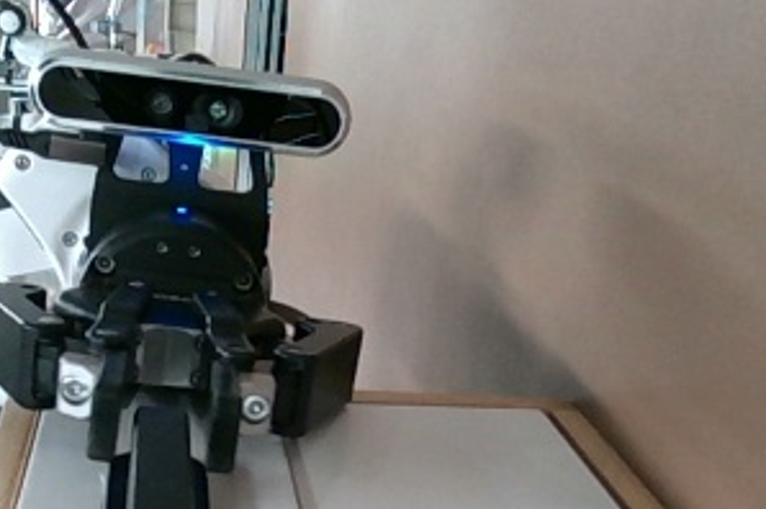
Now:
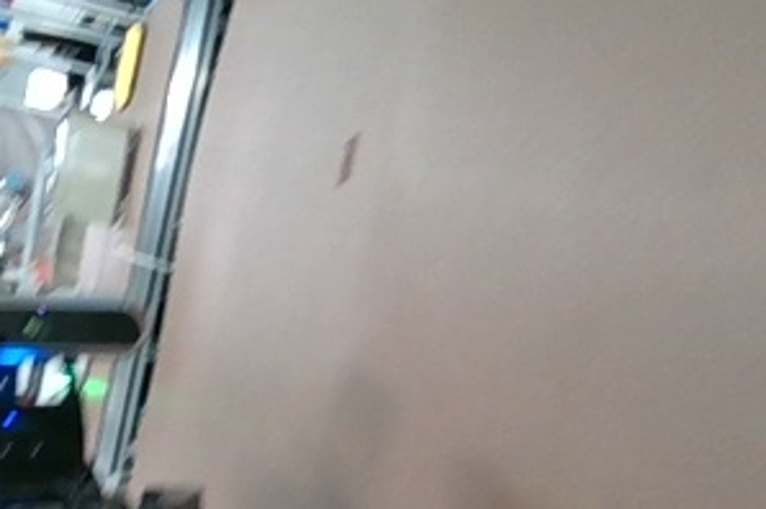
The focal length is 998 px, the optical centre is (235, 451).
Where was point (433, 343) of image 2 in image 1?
out of view
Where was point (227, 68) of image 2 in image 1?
out of view
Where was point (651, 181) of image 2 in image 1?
out of view
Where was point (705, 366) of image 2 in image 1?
out of view
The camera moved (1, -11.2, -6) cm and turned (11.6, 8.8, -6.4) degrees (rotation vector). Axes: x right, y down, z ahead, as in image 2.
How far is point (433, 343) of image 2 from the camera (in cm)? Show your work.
Same point in image 1: out of view, so can't triangulate
Depth ≈ 44.5 cm
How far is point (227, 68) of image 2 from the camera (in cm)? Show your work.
Same point in image 1: out of view, so can't triangulate
Depth ≈ 112.2 cm
